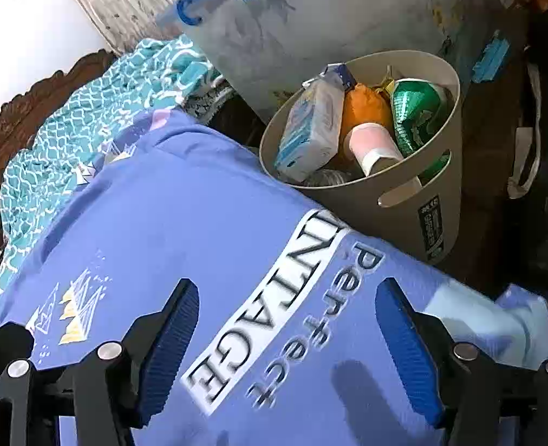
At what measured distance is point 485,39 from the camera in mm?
500

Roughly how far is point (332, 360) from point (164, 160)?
36.3cm

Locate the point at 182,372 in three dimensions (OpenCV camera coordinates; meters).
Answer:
(-0.058, 0.094, 0.190)

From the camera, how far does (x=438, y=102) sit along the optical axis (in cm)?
26.7

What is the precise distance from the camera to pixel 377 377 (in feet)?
0.422

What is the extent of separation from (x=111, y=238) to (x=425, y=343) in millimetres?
391

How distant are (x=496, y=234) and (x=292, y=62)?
35.9 centimetres

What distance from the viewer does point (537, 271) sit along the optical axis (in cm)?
31.1

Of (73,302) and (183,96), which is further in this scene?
(183,96)

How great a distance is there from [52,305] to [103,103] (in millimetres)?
1678

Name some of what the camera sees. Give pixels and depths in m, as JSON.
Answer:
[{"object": "bed", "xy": [265, 400], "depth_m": 0.151}]

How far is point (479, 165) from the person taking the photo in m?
0.416

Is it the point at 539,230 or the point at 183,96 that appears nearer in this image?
the point at 539,230

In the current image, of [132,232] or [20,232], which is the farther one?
[20,232]

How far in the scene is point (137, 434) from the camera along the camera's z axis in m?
0.177

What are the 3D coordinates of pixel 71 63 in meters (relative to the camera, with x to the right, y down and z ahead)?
(-1.443, -1.102, 1.850)

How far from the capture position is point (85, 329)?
0.293 metres

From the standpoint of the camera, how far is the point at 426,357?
74 mm
